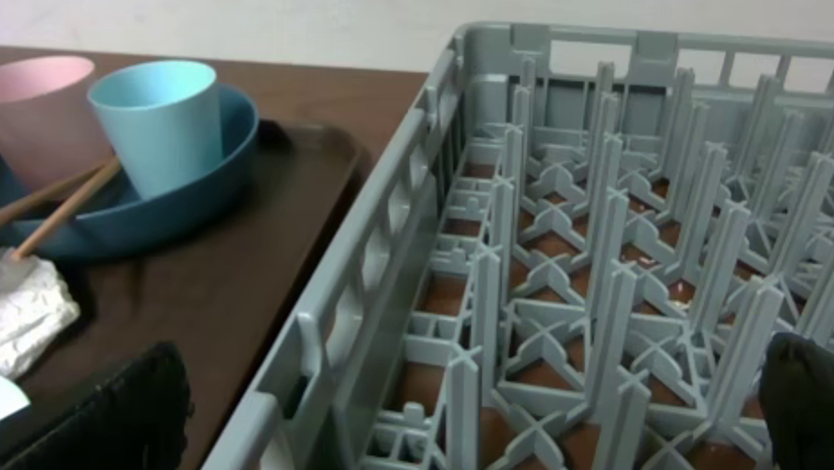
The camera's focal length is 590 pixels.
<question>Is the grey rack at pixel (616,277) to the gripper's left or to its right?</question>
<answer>Right.</answer>
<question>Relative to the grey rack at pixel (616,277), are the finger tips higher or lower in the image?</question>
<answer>Lower.</answer>
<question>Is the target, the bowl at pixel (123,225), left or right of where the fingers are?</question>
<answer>Left.</answer>
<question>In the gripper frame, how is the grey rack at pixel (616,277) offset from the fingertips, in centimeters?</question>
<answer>5.9 centimeters to the right; 5.8 centimeters down; 11.7 centimeters forward.</answer>
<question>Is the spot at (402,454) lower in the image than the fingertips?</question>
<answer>Yes.</answer>
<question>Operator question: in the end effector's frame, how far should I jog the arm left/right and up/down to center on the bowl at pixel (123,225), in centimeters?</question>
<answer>19.7 centimeters to the left; 9.6 centimeters down.</answer>
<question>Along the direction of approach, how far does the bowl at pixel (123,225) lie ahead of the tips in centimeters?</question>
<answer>22.2 centimeters.</answer>
